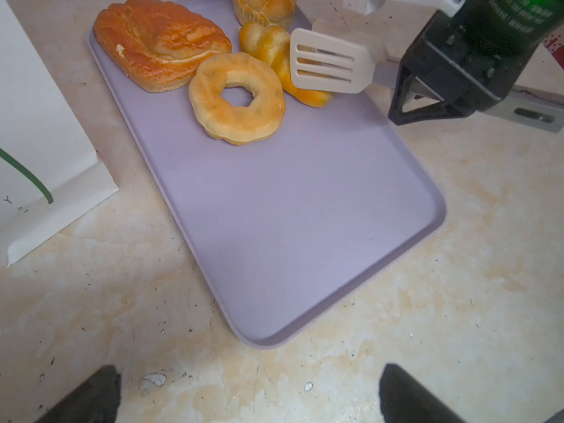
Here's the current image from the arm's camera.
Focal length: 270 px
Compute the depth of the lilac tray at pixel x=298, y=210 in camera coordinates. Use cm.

27.6 cm

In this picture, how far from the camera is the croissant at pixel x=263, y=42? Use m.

0.303 m

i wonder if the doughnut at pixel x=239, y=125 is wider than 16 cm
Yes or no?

no

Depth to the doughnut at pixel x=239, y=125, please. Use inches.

10.6 in

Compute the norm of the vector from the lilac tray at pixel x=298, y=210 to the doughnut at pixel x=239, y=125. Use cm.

9.9 cm

